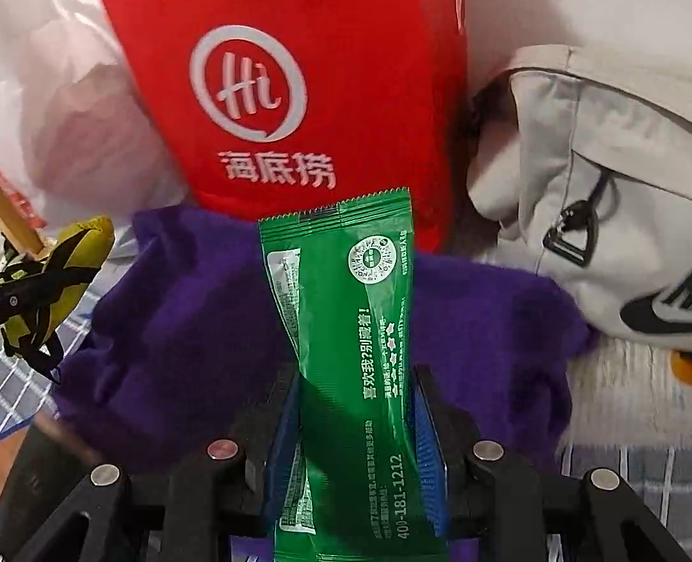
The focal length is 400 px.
Q: From this vantage point, how far off is the point at (475, 330)?
A) 25.1 centimeters B) 47.6 centimeters
A: A)
Q: From this vantage point, how far off is the point at (343, 270)?
A) 7.3 centimeters B) 11.8 centimeters
A: B)
Q: From this vantage point, how far off is the point at (590, 437)?
A) 19.8 centimeters B) 10.7 centimeters C) 36.6 centimeters D) 68.0 centimeters
A: A)
Q: From this vantage point, how far off is the point at (50, 143)?
A) 24.7 centimeters B) 48.0 centimeters
A: A)
Q: From this vantage point, how far off is the point at (301, 135)?
A) 41.7 centimeters B) 23.5 centimeters
A: B)
Q: From this vantage point, how far off is the point at (372, 154)?
A) 22.8 centimeters B) 36.7 centimeters C) 14.2 centimeters
A: A)
